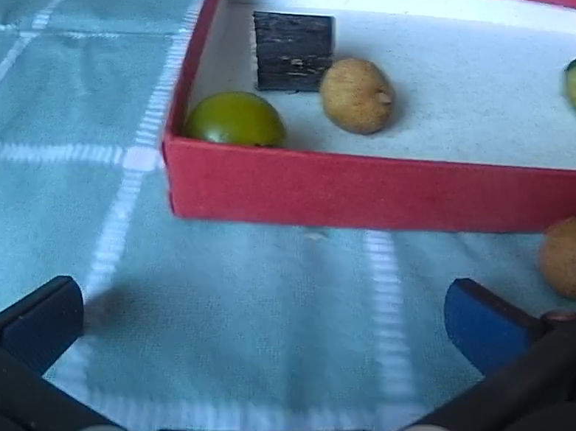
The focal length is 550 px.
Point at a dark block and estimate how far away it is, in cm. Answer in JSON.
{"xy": [292, 50], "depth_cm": 22.4}
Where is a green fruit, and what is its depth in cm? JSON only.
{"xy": [234, 118], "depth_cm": 17.6}
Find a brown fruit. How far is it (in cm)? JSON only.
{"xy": [573, 258], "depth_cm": 15.1}
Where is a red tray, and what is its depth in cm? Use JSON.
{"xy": [428, 190], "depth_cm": 16.7}
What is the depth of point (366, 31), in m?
0.297
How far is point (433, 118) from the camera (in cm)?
23.4
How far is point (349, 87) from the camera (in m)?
0.210
